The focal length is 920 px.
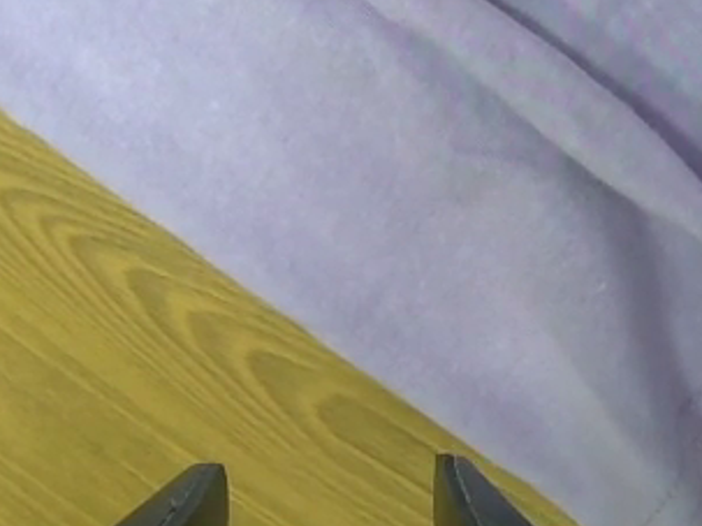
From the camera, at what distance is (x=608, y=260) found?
0.193 m

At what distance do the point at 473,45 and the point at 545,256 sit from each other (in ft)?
0.156

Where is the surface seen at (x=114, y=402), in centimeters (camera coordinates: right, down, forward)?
(-7.1, 4.2, 27.5)

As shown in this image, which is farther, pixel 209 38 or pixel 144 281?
pixel 144 281

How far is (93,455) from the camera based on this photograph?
287 millimetres

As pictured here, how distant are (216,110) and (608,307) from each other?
103mm

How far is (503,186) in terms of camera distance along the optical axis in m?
0.201

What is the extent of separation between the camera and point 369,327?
227mm

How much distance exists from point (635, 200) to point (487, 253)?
4.1cm

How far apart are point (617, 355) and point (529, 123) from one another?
0.171 ft

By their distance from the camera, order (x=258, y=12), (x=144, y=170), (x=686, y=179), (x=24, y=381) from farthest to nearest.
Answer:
(x=24, y=381) → (x=144, y=170) → (x=258, y=12) → (x=686, y=179)

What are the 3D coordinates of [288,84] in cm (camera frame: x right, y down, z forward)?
(-1.4, -4.0, 21.6)

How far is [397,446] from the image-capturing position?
0.777ft

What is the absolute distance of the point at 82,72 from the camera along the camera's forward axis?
9.42 inches

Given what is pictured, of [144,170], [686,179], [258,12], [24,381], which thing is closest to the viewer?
[686,179]

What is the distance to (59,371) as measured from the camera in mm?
281

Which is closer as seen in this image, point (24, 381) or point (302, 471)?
point (302, 471)

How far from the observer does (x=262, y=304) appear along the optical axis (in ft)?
0.788

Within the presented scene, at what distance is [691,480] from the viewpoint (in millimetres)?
183

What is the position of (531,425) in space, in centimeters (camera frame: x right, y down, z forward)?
(4.3, 3.8, 21.4)

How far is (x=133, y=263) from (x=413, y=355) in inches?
3.32

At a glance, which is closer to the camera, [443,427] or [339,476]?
[443,427]

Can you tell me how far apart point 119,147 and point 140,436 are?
0.292 ft
